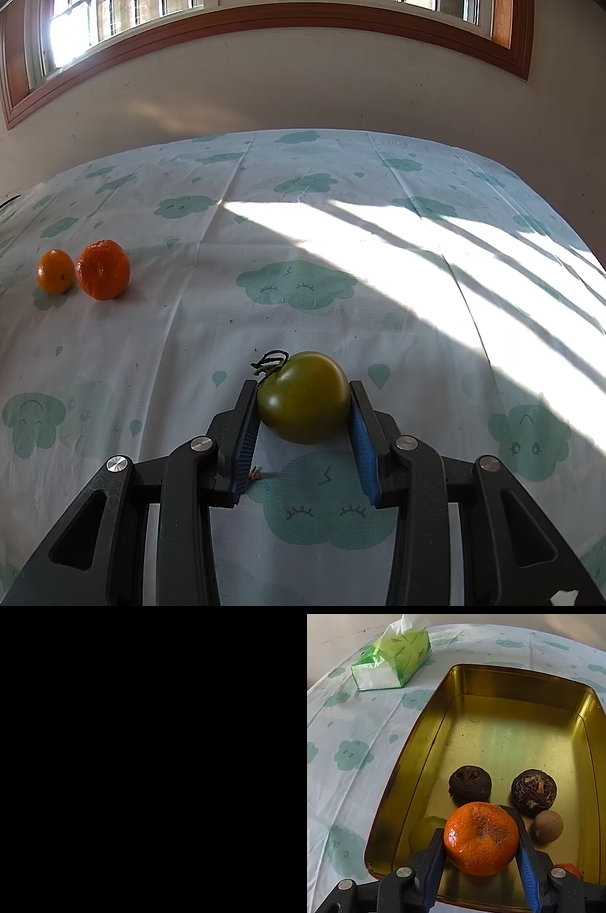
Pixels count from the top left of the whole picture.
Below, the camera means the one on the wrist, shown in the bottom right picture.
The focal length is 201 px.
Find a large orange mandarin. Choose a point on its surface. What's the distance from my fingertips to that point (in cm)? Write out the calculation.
Where the fingertips would meet: at (479, 834), depth ≈ 13.1 cm
Large orange mandarin: at (481, 838), depth ≈ 9.5 cm
Ahead = object depth − fingertip depth = 9.5 − 13.1 = -3.6 cm
Right of the fingertips ≈ 0.1 cm
Down from the fingertips ≈ -0.7 cm
Distance = √(ahead² + right² + down²) = √((-3.6)² + 0.1² + (-0.7)²) = 3.7 cm
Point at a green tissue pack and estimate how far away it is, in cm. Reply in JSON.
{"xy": [393, 659], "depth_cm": 23.2}
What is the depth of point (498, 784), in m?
0.18
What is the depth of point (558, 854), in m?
0.15
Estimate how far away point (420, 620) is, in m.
0.26
